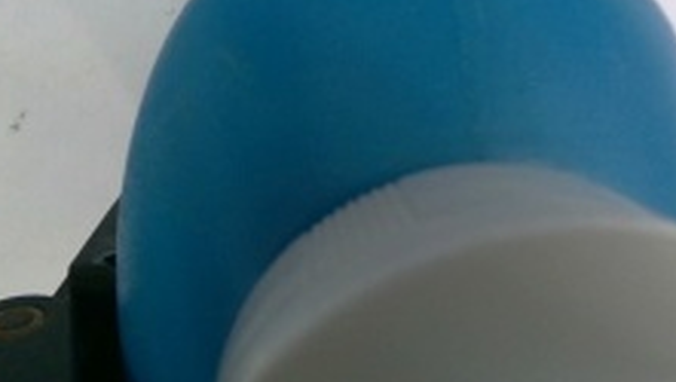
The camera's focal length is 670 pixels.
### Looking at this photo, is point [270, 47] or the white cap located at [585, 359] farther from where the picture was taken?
point [270, 47]

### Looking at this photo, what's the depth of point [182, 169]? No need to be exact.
9 cm

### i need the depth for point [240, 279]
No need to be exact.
8 cm

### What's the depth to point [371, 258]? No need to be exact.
7 cm

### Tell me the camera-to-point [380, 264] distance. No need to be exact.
7 cm

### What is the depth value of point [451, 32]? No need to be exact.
8 cm

